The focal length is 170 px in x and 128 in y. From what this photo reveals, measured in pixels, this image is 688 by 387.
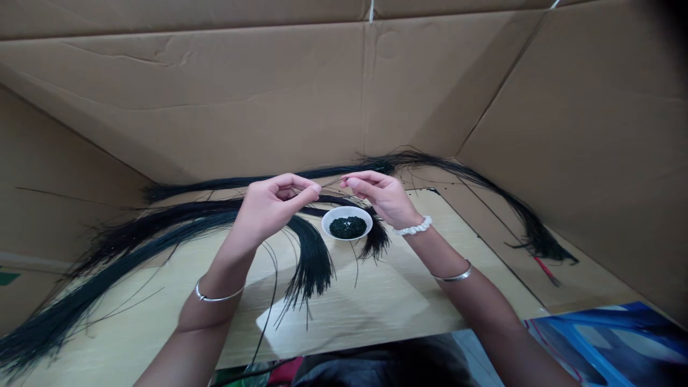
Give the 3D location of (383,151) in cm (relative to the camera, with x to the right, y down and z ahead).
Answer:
(14.1, -19.8, 57.8)

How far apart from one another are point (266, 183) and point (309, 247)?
269 millimetres

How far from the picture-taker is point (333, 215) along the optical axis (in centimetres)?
43.1

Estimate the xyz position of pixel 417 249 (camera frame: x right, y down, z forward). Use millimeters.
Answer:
(111, 108, 247)

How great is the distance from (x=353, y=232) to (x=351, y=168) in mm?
318

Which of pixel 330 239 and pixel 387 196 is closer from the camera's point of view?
pixel 387 196

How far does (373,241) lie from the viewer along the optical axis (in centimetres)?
39.6

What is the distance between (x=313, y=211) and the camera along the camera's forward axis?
1.592 feet

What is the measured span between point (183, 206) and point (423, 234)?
0.634 meters

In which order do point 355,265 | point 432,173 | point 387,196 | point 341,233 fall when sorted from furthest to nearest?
point 432,173
point 341,233
point 355,265
point 387,196

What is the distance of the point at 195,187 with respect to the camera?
22.70 inches

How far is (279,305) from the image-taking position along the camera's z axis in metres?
0.309

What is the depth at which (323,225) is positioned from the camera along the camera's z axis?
1.282 ft

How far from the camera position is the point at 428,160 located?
0.631 metres

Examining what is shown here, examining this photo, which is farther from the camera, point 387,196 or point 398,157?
point 398,157

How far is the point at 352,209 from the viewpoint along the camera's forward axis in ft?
1.447

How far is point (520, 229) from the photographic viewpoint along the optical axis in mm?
400

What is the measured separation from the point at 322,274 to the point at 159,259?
1.274ft

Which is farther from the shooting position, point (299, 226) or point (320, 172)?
point (320, 172)

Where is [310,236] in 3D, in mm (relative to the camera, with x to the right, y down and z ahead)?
(-77, 137, 411)

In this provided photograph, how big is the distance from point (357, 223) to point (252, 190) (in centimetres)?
30.0

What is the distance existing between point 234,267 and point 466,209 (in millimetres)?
539

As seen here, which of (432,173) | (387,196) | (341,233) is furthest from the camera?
(432,173)
